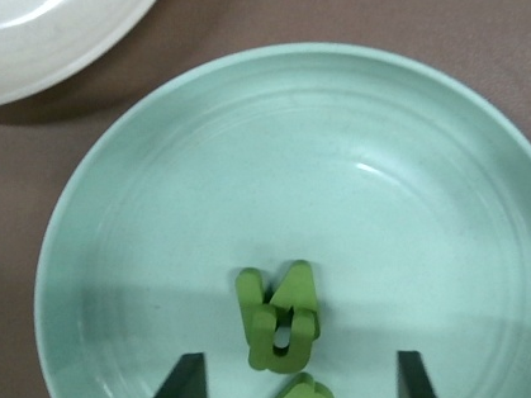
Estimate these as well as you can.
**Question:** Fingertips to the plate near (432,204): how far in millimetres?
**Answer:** The gap is 81 mm.

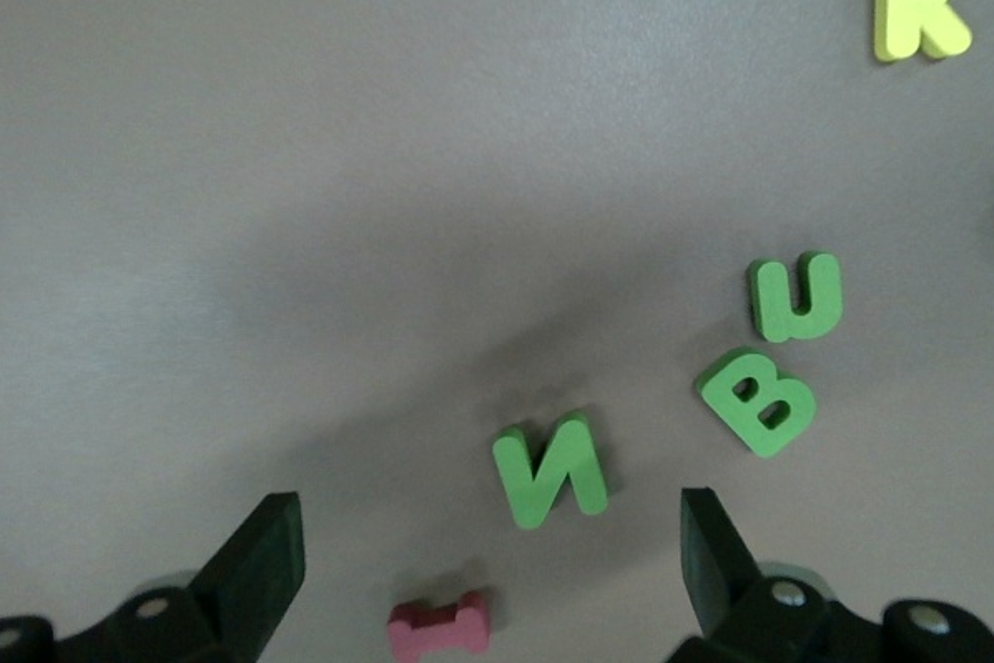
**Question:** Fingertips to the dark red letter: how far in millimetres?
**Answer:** The gap is 71 mm.

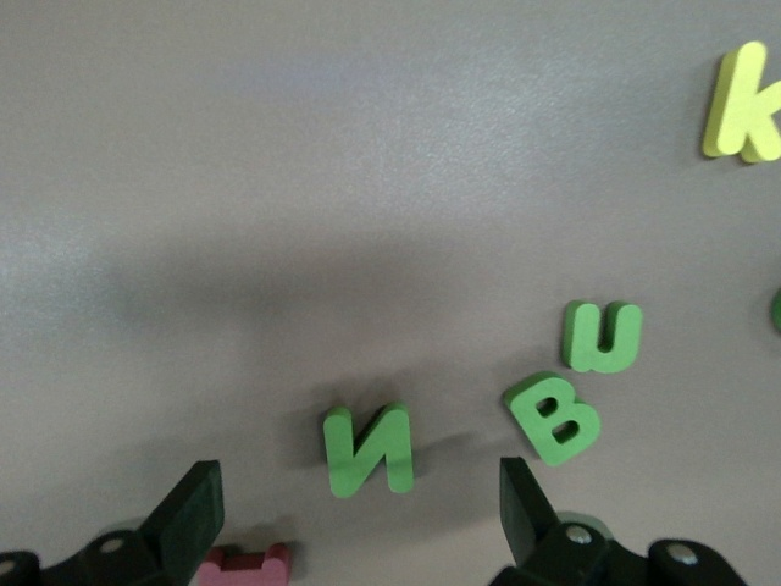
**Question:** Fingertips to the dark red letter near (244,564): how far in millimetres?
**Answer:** The gap is 59 mm.

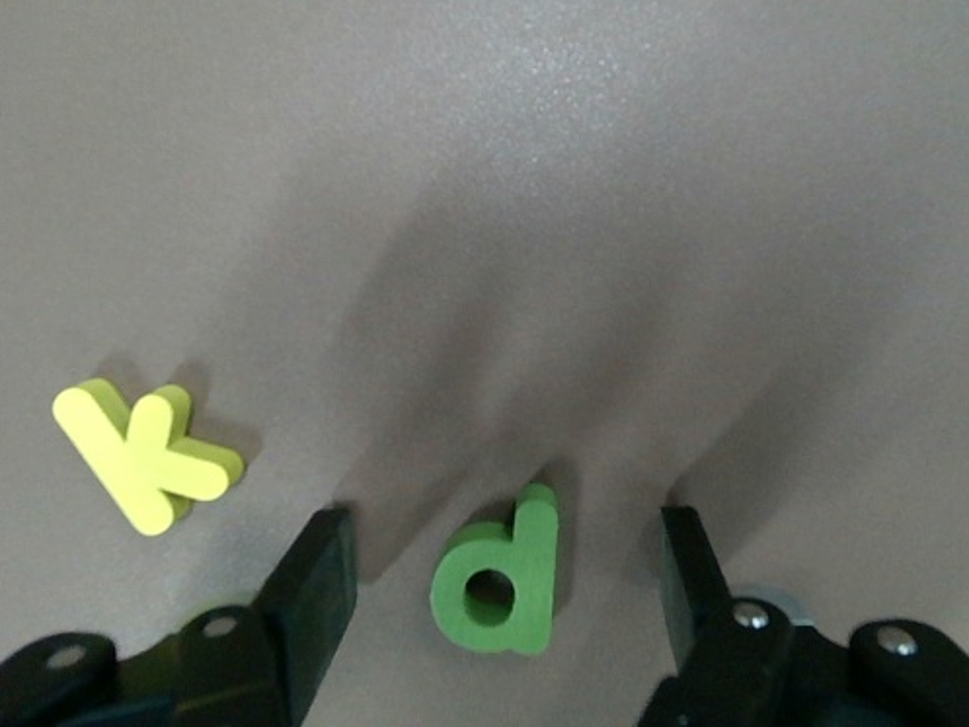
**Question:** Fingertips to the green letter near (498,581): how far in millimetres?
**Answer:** The gap is 11 mm.

